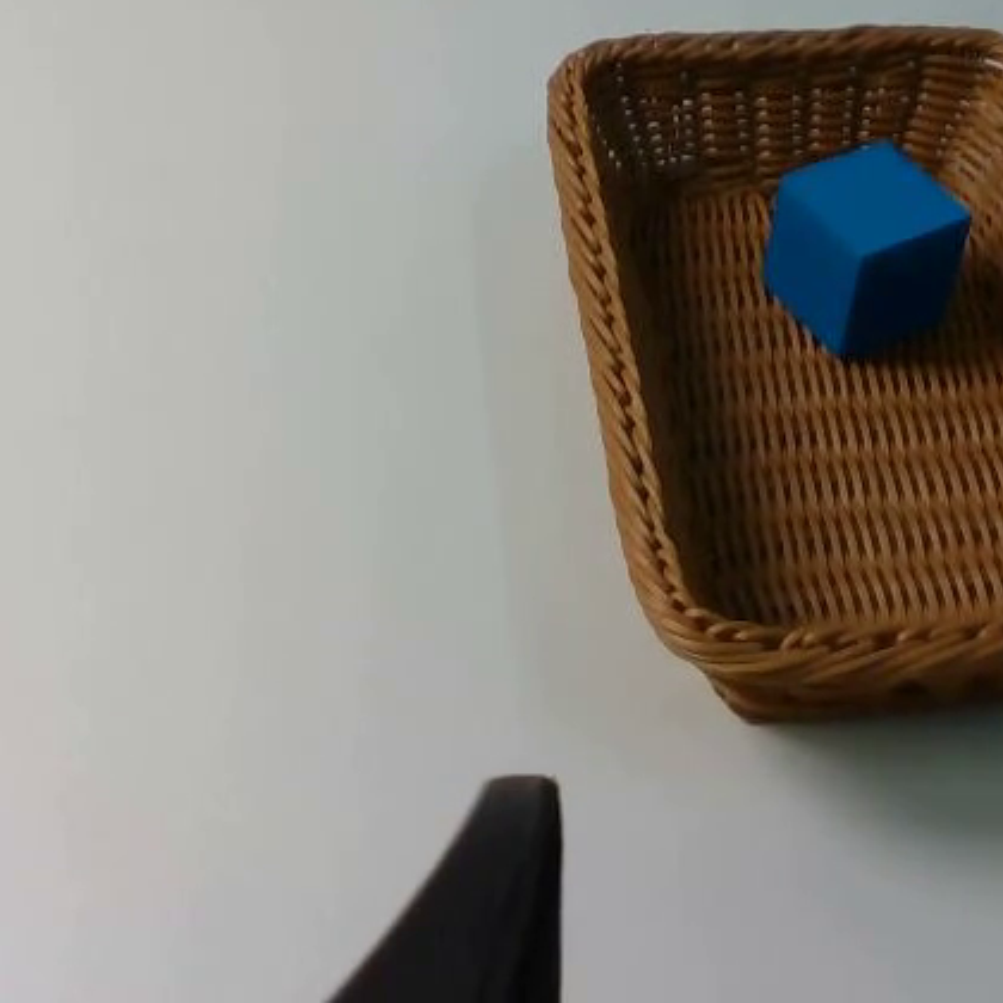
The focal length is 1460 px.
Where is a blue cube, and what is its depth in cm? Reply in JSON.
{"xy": [865, 247], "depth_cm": 50.8}
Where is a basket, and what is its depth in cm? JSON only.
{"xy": [626, 368], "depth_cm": 46.3}
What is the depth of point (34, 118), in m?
0.629
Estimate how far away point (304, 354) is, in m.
0.546
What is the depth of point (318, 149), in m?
0.627
